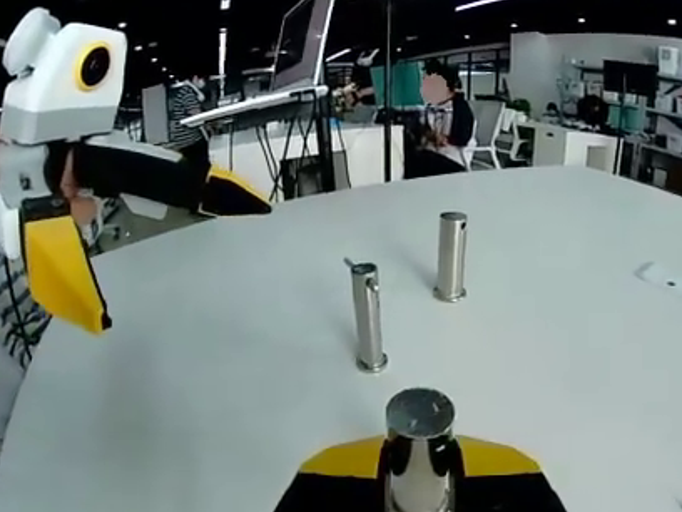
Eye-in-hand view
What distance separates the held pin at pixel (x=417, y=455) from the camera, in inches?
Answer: 3.5 inches
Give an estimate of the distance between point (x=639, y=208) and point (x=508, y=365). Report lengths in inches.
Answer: 21.0 inches
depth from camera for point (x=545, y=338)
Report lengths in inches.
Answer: 7.7 inches
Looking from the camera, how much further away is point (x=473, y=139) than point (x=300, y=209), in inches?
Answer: 69.9 inches
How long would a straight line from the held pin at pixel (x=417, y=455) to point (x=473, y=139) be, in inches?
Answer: 99.5 inches
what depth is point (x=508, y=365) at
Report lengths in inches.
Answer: 7.1 inches
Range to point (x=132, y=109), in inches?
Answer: 159.2 inches
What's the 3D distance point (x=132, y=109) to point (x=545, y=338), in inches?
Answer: 212.3 inches
